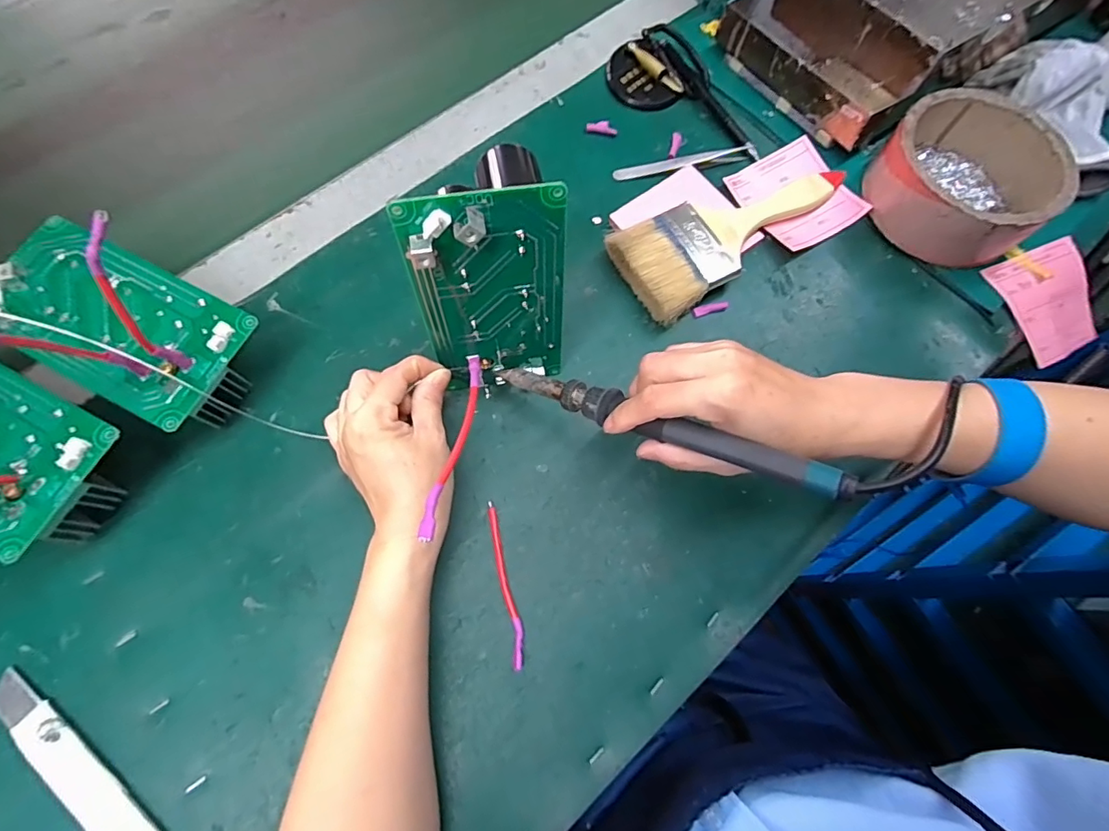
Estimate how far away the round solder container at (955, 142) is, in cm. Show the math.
Opposite edges: (861, 181), (1079, 180)
Actual span parallel to the image plane ≈ 16.4 cm
Apparent span = √((1079 − 861)² + (181 − 180)²) = 218 px
Focal length ≈ 520 px
Distance = focal length × actual span / apparent span = 520 × 16.4 / 218 = 39.1 cm
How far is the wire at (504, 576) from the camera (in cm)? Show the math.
Opposite edges: (493, 504), (521, 670)
Actual span parallel to the image plane ≈ 10.3 cm
Apparent span = √((521 − 493)² + (670 − 504)²) = 168 px
Distance = focal length × actual span / apparent span = 520 × 10.3 / 168 = 31.9 cm
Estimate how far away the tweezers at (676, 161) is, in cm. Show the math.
Opposite edges: (612, 176), (753, 149)
Actual span parallel to the image plane ≈ 11.7 cm
Apparent span = √((753 − 612)² + (176 − 149)²) = 144 px
Distance = focal length × actual span / apparent span = 520 × 11.7 / 144 = 42.2 cm
